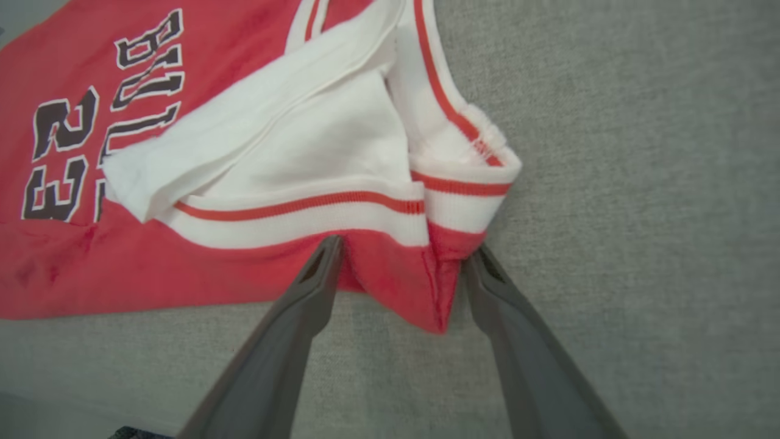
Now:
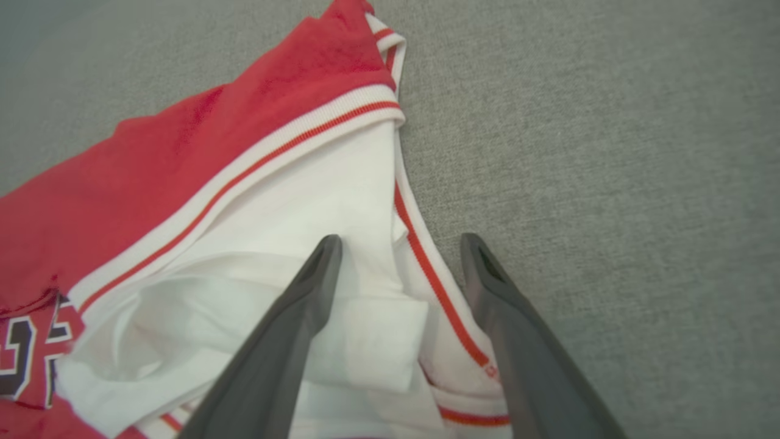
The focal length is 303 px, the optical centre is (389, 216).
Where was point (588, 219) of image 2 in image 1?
[596, 15]
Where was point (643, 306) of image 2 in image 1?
[643, 86]
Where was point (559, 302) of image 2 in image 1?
[562, 87]
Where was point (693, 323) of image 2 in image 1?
[691, 99]
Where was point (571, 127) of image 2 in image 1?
out of view
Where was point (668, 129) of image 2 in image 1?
out of view
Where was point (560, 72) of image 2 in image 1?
out of view
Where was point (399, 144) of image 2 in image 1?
out of view
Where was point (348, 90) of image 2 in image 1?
out of view
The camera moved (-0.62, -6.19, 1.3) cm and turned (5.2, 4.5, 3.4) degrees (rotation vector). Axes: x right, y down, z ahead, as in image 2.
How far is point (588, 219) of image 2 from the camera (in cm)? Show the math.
Match in image 1: (596, 15)
Lens distortion: small
Corrected for the turn = (596, 15) rotated by (-5.2, -4.5, -3.4) degrees = (543, 50)
Parallax in y = 50 − 219 = -169 px
Pixels from centre = 50 − 216 = -166 px
Depth = (focal length × move down − pixels from centre × move ahead) / parallax = (303 × (-6.19) − (-166) × 1.3) / (-169) = (-1875.57 − (-215.8)) / (-169) = -1659.77 / (-169) = 9.8 cm
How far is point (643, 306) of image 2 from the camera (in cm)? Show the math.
Match in image 1: (643, 86)
Lens distortion: small
Corrected for the turn = (643, 86) rotated by (-5.2, -4.5, -3.4) degrees = (591, 111)
Parallax in y = 111 − 306 = -195 px
Pixels from centre = 111 − 216 = -105 px
Depth = (focal length × move down − pixels from centre × move ahead) / parallax = (303 × (-6.19) − (-105) × 1.3) / (-195) = (-1875.57 − (-136.5)) / (-195) = -1739.07 / (-195) = 8.9 cm
